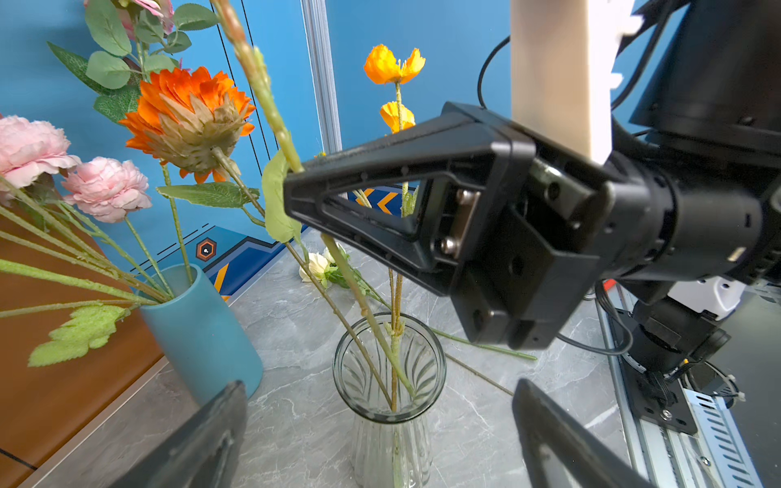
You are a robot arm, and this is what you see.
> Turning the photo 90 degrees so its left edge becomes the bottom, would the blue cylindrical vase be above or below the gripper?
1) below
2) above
1
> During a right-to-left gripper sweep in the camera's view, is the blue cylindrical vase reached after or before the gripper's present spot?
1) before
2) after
2
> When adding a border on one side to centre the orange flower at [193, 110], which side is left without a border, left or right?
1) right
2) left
1
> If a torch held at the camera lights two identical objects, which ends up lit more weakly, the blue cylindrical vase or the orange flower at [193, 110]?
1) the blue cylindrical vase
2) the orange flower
1
